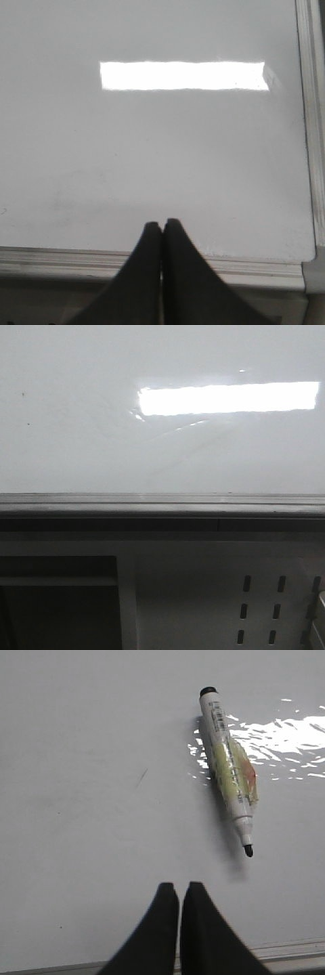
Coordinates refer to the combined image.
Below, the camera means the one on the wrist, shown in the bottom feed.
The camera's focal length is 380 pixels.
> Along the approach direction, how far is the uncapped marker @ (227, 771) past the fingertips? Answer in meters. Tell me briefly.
The approach-axis offset between the TCP and the uncapped marker @ (227, 771) is 0.151 meters.
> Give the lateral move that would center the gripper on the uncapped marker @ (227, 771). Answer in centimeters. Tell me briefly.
The lateral offset of the uncapped marker @ (227, 771) from the gripper fingertips is 3.4 centimeters right.
